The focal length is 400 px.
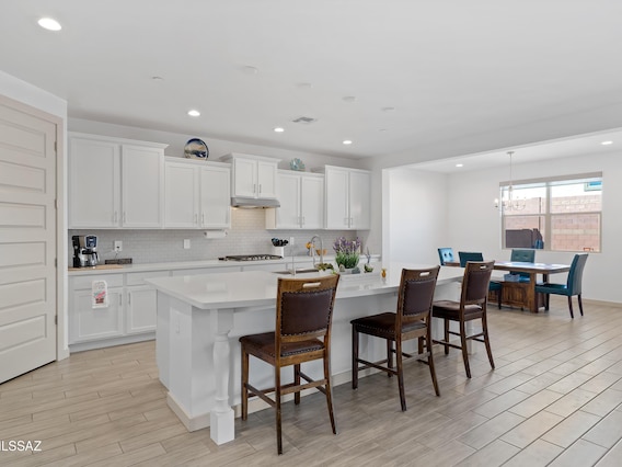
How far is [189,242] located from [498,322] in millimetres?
4555

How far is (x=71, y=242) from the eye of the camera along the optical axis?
15.4 ft

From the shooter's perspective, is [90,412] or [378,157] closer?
[90,412]

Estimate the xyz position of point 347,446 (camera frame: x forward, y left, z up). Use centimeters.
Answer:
(244, -22, -128)

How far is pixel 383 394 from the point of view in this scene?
323 cm

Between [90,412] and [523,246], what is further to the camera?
[523,246]

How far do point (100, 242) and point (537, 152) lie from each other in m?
7.19

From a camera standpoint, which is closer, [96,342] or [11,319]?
[11,319]

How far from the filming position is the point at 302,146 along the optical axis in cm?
644

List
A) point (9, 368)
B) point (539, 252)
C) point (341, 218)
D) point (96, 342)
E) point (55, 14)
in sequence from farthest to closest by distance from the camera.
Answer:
point (539, 252) → point (341, 218) → point (96, 342) → point (9, 368) → point (55, 14)

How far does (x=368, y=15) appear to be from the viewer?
8.45 ft

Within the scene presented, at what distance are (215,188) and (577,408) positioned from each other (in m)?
4.56

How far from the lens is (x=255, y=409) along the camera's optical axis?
2889 mm

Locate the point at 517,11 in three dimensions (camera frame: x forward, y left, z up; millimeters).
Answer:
(2554, -1285, 1383)

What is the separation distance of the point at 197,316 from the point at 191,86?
228 cm

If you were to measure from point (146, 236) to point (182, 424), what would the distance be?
125 inches

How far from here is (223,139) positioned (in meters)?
5.91

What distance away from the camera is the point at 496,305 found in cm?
720

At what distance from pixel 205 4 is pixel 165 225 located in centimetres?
323

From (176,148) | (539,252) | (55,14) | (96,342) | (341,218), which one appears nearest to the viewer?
(55,14)

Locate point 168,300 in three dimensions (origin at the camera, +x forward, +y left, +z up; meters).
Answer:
(3.05, 1.10, -0.52)

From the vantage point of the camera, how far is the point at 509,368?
12.6ft

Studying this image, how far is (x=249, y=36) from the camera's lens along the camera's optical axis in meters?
2.83
